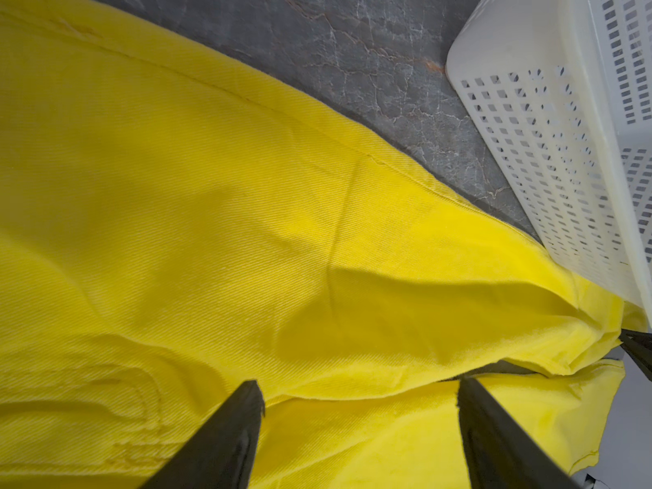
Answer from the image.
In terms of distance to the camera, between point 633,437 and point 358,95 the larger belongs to point 633,437.
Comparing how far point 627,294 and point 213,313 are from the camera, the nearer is point 213,313.
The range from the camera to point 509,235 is 25.5 cm.
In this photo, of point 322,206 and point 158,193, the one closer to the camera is point 158,193.
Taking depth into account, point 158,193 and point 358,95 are 12.9 cm apart.
